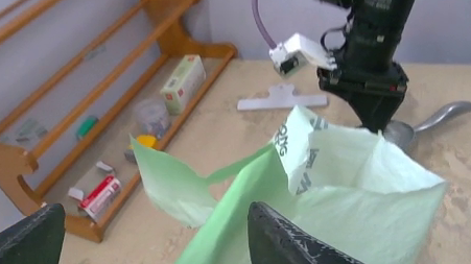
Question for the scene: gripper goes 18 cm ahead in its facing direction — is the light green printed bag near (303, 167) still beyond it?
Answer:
no
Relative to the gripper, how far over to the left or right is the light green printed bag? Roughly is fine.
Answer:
right by 9 cm
